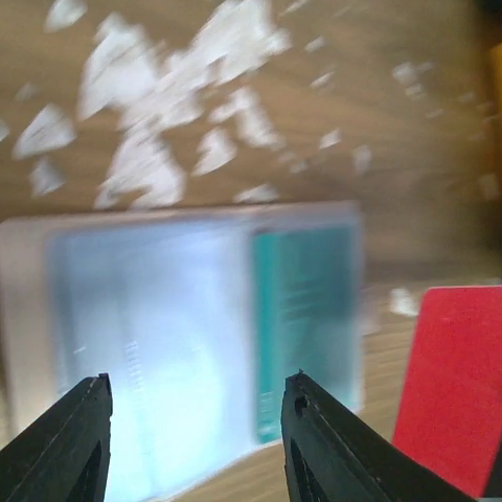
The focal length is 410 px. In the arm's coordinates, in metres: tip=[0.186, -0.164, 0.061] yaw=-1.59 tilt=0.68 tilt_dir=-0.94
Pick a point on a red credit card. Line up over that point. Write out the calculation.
Red credit card: pixel (470, 352)
Spot straight below the gripper: (113, 350)
Gap right in the image ≈ 0.084 m
Gap up in the image ≈ 0.003 m
Image right, in the arm's axes = (cos(yaw), sin(yaw)) = (cos(-1.59), sin(-1.59)) = (-0.019, -1.000)
Image up, in the arm's axes = (-sin(yaw), cos(yaw)) = (1.000, -0.019)
Move = gap right · image right + gap up · image up = 0.084 · (-0.019, -1.000) + 0.003 · (1.000, -0.019) = (0.001, -0.084) m
Target = tip + move = (0.186, -0.164) + (0.001, -0.084) = (0.187, -0.248) m
Length of the move = √(0.001² + (-0.084)²) = 0.084 m
Lined up before the move (within 0.02 m)? 0.084 ≥ 0.02, so no
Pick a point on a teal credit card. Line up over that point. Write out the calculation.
Teal credit card: pixel (304, 269)
Spot straight below the gripper: (113, 350)
Gap right in the image ≈ 0.087 m
Gap up in the image ≈ 0.023 m
Image right, in the arm's axes = (cos(yaw), sin(yaw)) = (cos(-1.59), sin(-1.59)) = (-0.019, -1.000)
Image up, in the arm's axes = (-sin(yaw), cos(yaw)) = (1.000, -0.019)
Move = gap right · image right + gap up · image up = 0.087 · (-0.019, -1.000) + 0.023 · (1.000, -0.019) = (0.021, -0.087) m
Target = tip + move = (0.186, -0.164) + (0.021, -0.087) = (0.207, -0.251) m
Length of the move = √(0.021² + (-0.087)²) = 0.089 m
Lined up before the move (within 0.02 m)? 0.089 ≥ 0.02, so no
